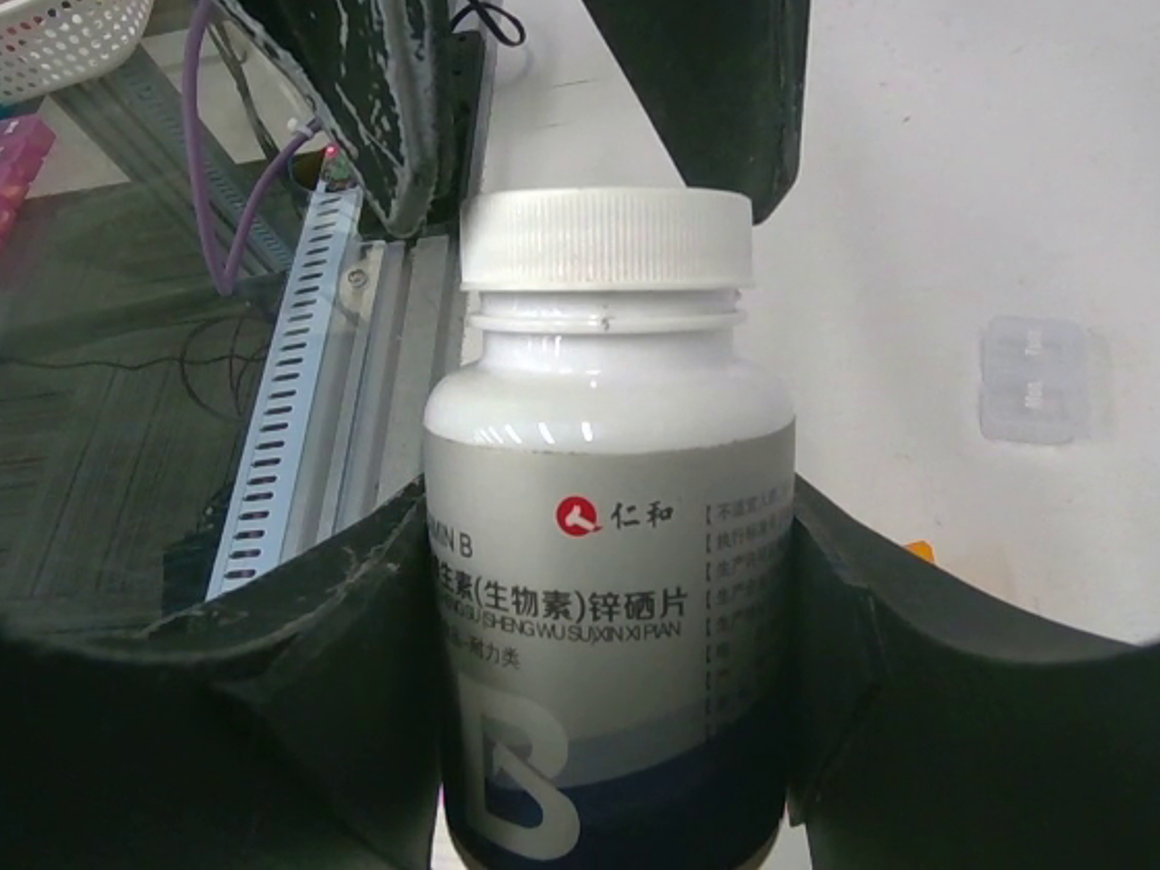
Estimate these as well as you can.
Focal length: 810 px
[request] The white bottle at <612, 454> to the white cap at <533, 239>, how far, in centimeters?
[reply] Estimated: 2.7 centimeters.
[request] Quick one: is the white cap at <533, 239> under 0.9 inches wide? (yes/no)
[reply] yes
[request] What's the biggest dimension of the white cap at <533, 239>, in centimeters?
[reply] Probably 3.7 centimeters.
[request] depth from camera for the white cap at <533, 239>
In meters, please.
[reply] Looks like 0.095 meters.
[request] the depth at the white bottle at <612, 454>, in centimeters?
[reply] Approximately 9.1 centimeters.
